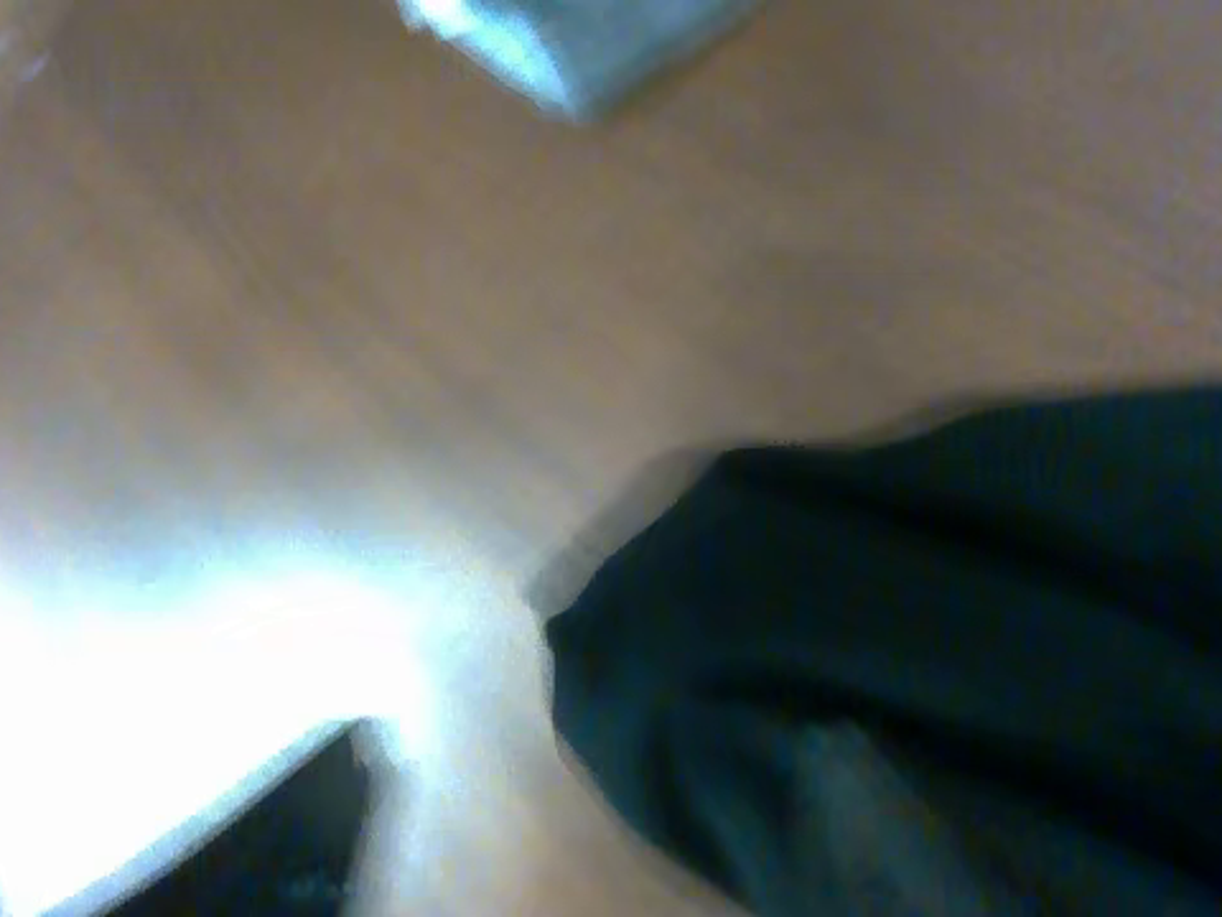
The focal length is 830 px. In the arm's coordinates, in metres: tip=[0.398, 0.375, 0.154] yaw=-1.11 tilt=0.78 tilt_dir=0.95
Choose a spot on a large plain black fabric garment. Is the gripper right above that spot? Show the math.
Large plain black fabric garment: at (991, 663)
Spot straight below the gripper: (821, 706)
Offset right in the image ≈ 0.042 m
Offset up in the image ≈ 0.011 m
Image right, in the arm's axes = (cos(yaw), sin(yaw)) = (cos(-1.11), sin(-1.11)) = (0.445, -0.896)
Image up, in the arm's axes = (-sin(yaw), cos(yaw)) = (0.896, 0.445)
Move = offset right · image right + offset up · image up = 0.042 · (0.445, -0.896) + 0.011 · (0.896, 0.445) = (0.029, -0.033) m
New position = tip + move = (0.398, 0.375) + (0.029, -0.033) = (0.427, 0.342) m
Length of the move = √(0.029² + (-0.033)²) = 0.044 m
Lined up (within 0.02 m)? 0.044 ≥ 0.02, so no
